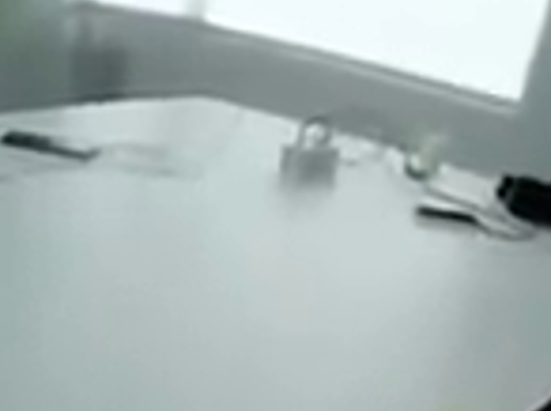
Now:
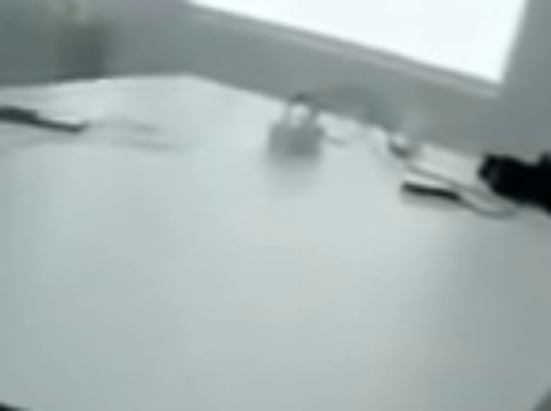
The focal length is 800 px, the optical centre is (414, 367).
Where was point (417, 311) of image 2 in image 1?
[425, 337]
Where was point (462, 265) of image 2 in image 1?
[477, 290]
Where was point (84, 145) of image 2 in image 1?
[95, 171]
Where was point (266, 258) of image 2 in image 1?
[273, 285]
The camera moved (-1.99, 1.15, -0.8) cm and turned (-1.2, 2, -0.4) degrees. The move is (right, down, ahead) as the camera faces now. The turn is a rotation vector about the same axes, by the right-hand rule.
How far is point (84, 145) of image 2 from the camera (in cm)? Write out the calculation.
Same point in image 1: (95, 171)
Lens distortion: too large to triangulate
Depth by eye ~ 110.9 cm
